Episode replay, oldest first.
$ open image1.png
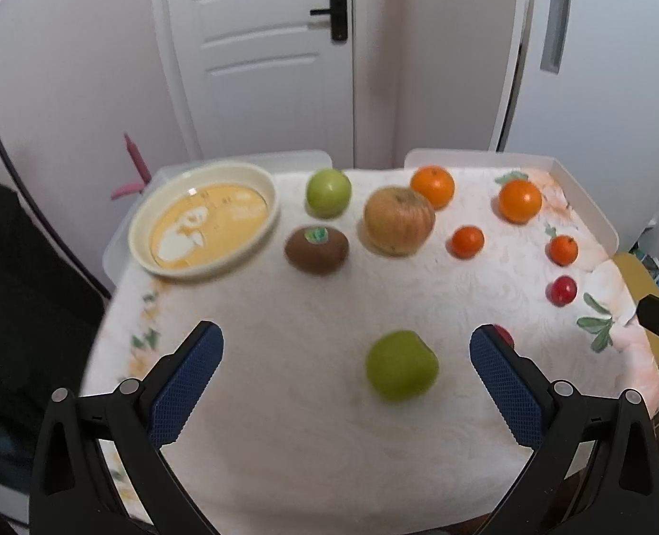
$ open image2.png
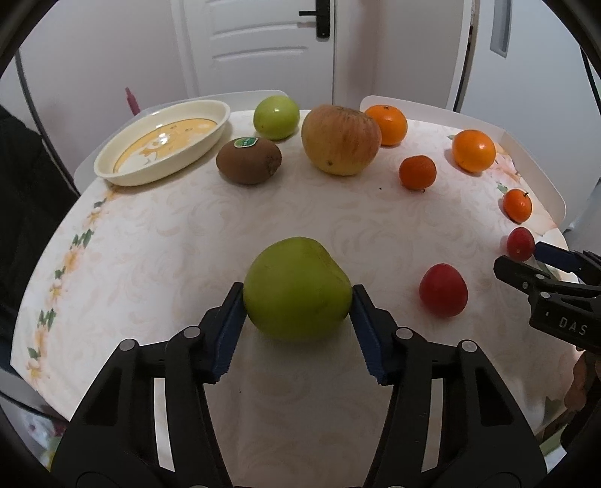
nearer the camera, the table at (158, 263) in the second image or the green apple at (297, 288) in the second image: green apple
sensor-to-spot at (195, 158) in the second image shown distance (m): 0.220
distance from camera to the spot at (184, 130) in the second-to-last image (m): 1.139
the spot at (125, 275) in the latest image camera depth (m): 0.142
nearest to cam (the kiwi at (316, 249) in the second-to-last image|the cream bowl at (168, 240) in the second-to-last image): kiwi
